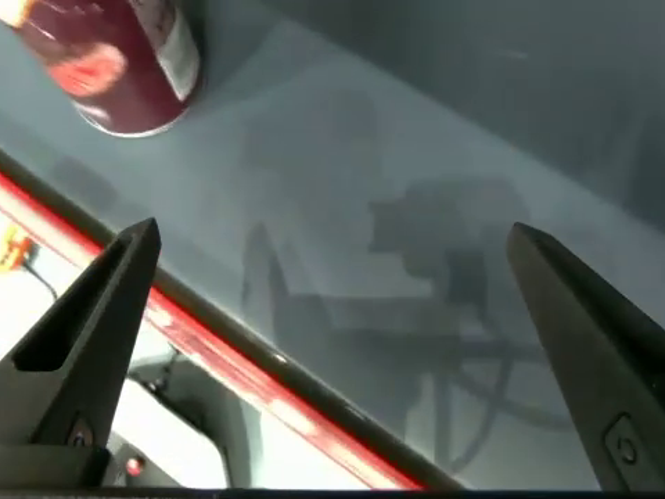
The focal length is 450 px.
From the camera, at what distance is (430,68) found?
24.5 centimetres

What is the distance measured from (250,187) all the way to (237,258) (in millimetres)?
37

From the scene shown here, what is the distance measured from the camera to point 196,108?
0.783ft

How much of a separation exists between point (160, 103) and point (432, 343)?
0.569ft

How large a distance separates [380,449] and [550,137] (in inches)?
6.84

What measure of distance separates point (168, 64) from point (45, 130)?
0.284ft

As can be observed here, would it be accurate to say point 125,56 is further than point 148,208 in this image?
No

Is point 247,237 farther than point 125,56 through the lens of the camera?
Yes

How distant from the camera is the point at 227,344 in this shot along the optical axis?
0.209 m

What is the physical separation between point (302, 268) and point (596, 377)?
0.478 ft

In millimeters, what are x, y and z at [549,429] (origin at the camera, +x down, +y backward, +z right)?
(78, -203, 94)

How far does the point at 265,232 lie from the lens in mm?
223

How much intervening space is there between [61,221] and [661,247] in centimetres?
29.1

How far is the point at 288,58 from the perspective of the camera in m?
0.246

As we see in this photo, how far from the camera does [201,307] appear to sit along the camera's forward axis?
0.213 m

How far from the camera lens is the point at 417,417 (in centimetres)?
20.3

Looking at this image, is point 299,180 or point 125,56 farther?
point 299,180

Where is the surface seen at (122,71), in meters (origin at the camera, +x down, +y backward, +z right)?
(-0.076, -0.188, -0.090)

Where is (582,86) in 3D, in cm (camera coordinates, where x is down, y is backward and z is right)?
(-8.4, -24.1, 12.9)

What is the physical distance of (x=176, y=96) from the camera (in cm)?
22.2

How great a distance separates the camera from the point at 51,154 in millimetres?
230
